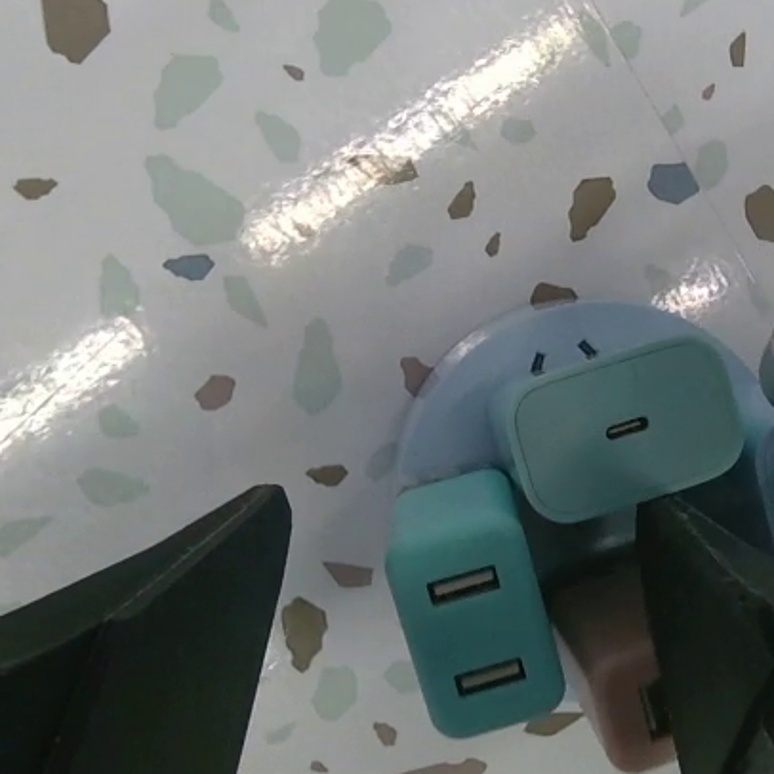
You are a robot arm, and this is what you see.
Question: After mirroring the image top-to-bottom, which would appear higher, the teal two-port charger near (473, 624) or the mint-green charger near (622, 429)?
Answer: the teal two-port charger

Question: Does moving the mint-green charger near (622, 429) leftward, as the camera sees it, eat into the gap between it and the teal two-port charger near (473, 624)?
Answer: yes

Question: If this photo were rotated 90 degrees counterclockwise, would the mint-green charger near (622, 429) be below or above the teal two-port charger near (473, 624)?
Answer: above

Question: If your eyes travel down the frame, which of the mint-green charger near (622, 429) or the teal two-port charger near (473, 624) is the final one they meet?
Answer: the teal two-port charger

